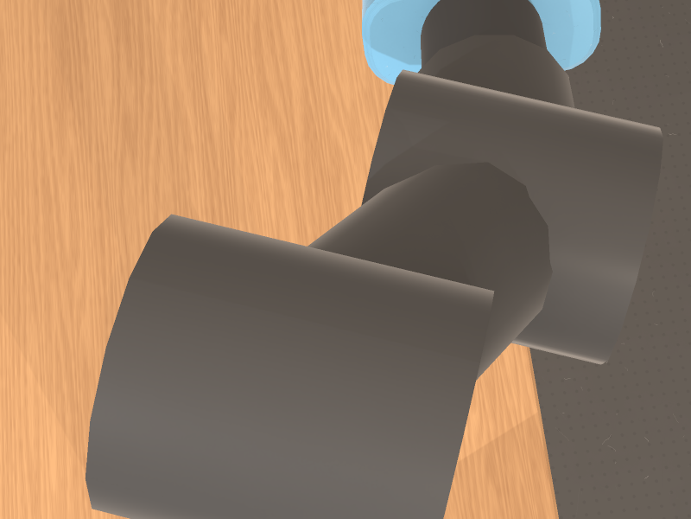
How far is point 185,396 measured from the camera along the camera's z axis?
347 mm

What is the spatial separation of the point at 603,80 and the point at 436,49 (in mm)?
1435

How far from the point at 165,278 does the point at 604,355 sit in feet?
0.576

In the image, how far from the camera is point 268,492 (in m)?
0.350

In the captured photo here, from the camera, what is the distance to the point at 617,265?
1.464ft

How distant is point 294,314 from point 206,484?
48mm

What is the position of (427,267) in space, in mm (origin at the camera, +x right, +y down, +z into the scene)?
(23, 2, 398)

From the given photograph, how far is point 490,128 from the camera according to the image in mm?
458

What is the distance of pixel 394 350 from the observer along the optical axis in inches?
13.72

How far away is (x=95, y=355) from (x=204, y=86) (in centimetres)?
18.3

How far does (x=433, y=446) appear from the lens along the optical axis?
1.120 ft

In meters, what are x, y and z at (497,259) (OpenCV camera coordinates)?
(0.045, 0.000, 0.422)

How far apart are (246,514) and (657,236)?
156.0cm

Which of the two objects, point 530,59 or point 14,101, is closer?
point 530,59

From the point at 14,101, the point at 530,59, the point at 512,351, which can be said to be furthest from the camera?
the point at 14,101

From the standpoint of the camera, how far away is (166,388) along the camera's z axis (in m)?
0.347

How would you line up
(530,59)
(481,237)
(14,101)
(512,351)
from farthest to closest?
(14,101)
(512,351)
(530,59)
(481,237)

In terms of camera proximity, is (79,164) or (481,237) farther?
(79,164)

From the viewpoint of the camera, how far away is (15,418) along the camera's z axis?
0.793 metres

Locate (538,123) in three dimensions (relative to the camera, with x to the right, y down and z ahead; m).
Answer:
(0.063, -0.045, 0.463)

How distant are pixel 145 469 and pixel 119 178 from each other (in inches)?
20.17

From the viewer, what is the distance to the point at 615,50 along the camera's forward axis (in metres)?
1.955
